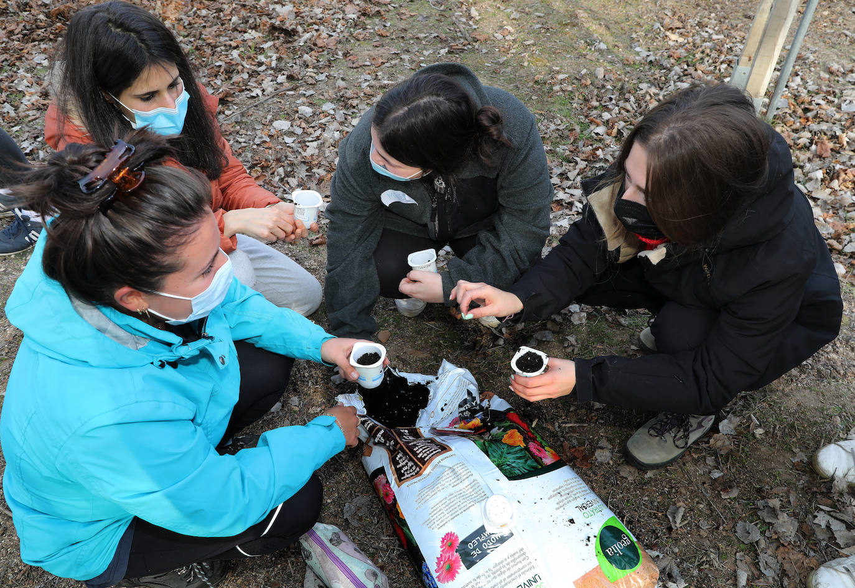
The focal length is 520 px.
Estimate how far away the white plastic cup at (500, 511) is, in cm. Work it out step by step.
Edge pixels: (498, 494), (498, 533)
Physical size ≈ 14.7 cm
Size in the image = 533 - 494 = 39 px
Depth = focal length · physical size / size in the image = 520 · 14.7 / 39 = 196.0 cm
